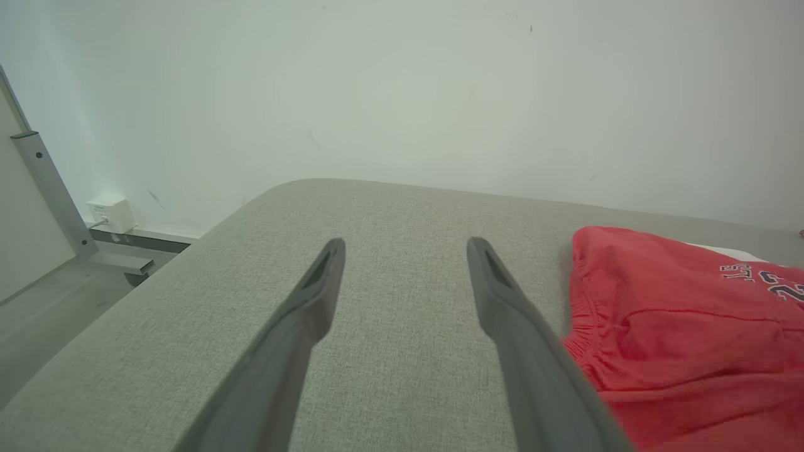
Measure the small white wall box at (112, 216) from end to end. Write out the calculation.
Actual size ≈ 11.2 cm
Edge pixels: (104, 196), (119, 233)
Size in the image = √((119 − 104)² + (233 − 196)²) = 40 px
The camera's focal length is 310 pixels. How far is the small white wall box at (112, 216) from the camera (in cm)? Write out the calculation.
Depth = focal length × actual size / size in the image = 310 × 11.2 / 40 = 86.8 cm
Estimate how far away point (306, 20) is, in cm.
54.7
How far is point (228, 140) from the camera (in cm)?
68.4
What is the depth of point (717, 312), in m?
0.196
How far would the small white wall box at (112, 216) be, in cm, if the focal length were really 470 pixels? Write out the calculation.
Depth = focal length × actual size / size in the image = 470 × 11.2 / 40 = 131.6 cm
